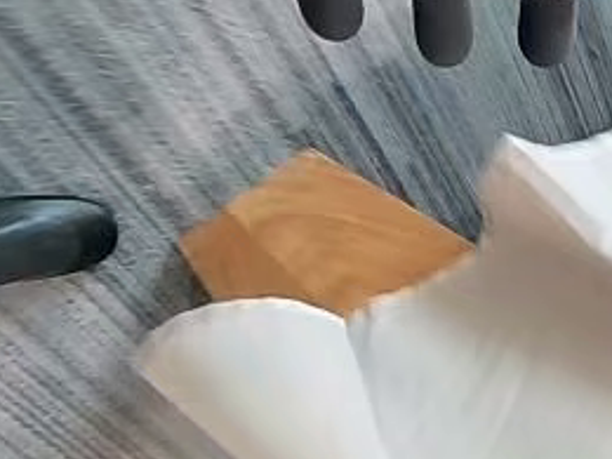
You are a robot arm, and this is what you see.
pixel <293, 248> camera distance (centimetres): 53.3
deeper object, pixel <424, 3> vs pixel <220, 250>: pixel <220, 250>
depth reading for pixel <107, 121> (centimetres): 60.9
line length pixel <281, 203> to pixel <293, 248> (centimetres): 7.3
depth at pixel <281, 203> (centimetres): 59.7
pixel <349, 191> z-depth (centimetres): 56.0
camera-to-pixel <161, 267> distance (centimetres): 66.9
